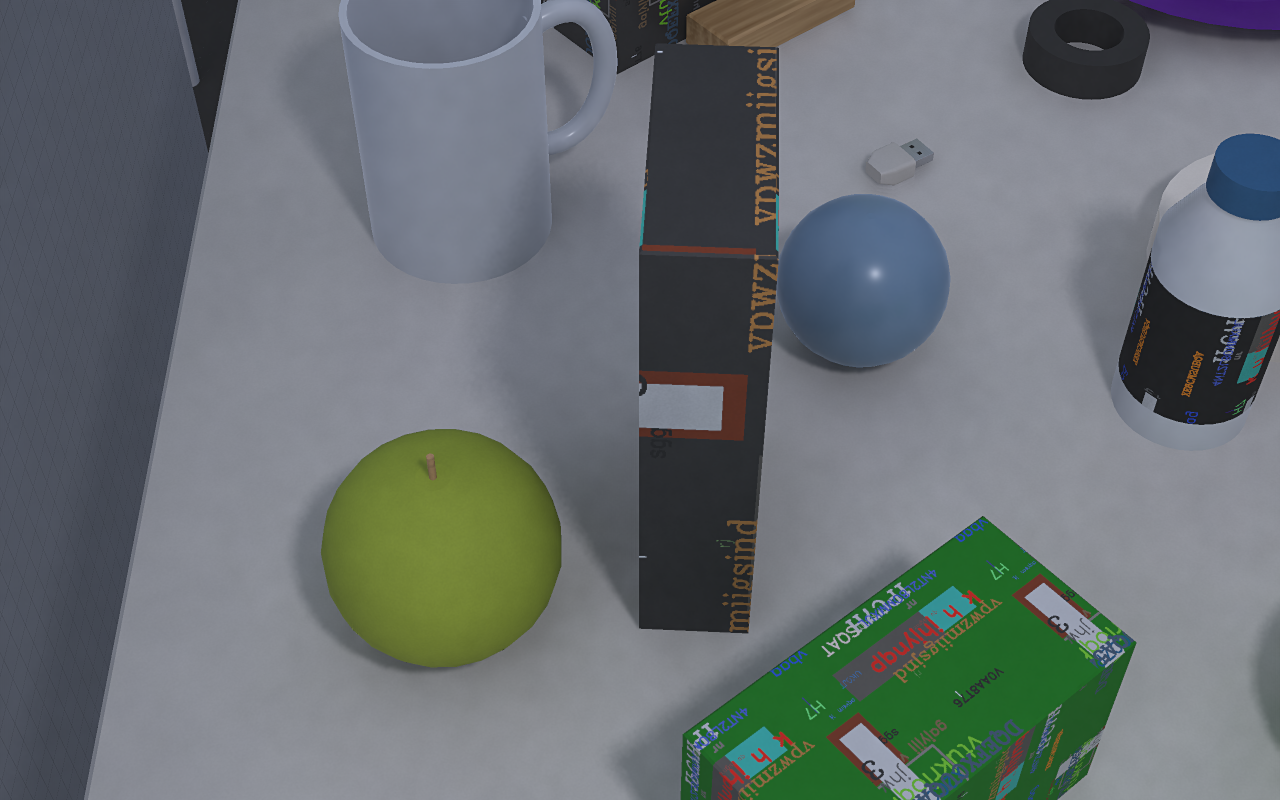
Ranking the bottle at <1207, 305> and the plug at <897, 162> by depth, the farther comes out as the plug.
As the crow flies, the ball at <863, 280> to the bottle at <1207, 305> is 0.121 m.
Going straight from the point at <671, 492> to the plug at <897, 162> covers 0.267 m.
The segment joining the box at <705, 330> and the point at <754, 487> has a length of 0.071 m.
The distance from the camera to the point at <671, 492> is 0.544 m.
A string stretched from the point at <858, 776> to the point at <787, 71> would measure 0.423 m.
The point at <1010, 545> lies at roughly 0.529 m from the camera.
Taking the box at <705, 330> as the reference, the ball at <863, 280> is farther away by 0.147 m.
